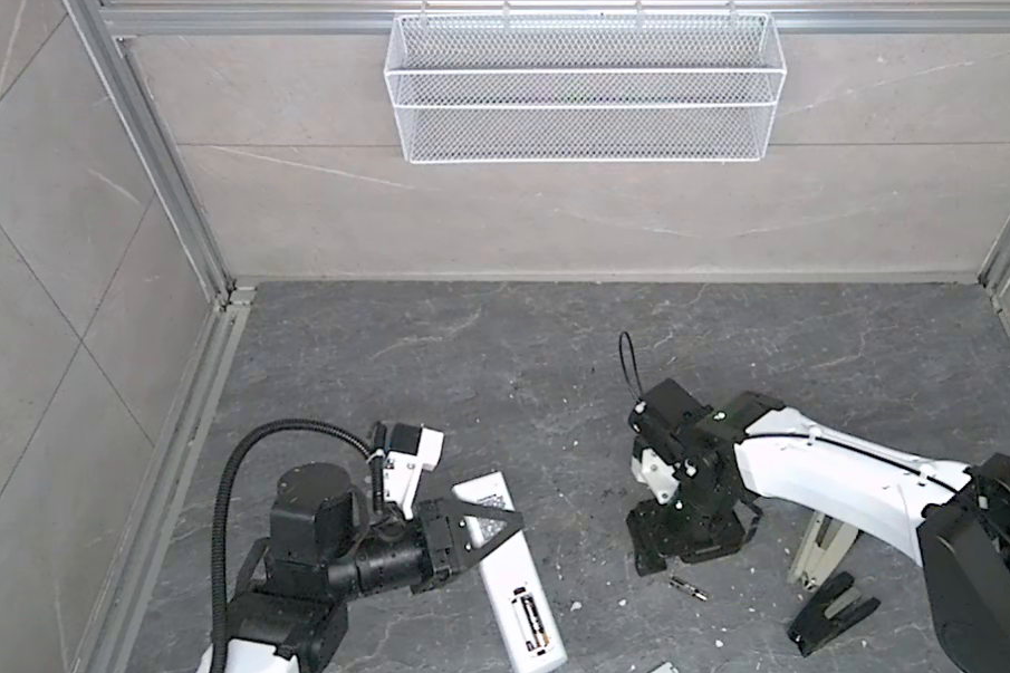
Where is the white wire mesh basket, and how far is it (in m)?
(507, 67), 0.935 m
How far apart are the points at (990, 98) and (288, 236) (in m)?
0.978
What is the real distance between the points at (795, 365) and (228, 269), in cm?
85.6
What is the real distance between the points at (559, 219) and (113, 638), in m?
0.764
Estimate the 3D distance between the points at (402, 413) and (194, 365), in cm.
35.1
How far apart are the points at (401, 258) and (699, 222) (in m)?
0.450
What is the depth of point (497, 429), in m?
1.065
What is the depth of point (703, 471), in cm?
68.9
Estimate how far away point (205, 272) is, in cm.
121.8
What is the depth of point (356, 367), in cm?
113.3
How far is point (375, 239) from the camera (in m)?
1.209
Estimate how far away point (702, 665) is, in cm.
86.9
